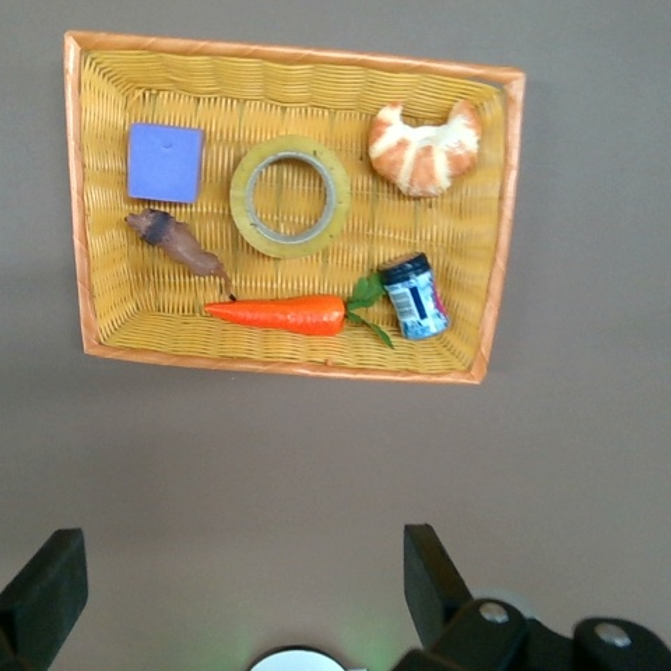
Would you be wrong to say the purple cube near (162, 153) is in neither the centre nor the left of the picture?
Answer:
yes
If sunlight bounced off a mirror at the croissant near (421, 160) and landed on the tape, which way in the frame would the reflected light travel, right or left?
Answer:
left
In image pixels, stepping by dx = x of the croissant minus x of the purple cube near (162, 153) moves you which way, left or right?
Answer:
right
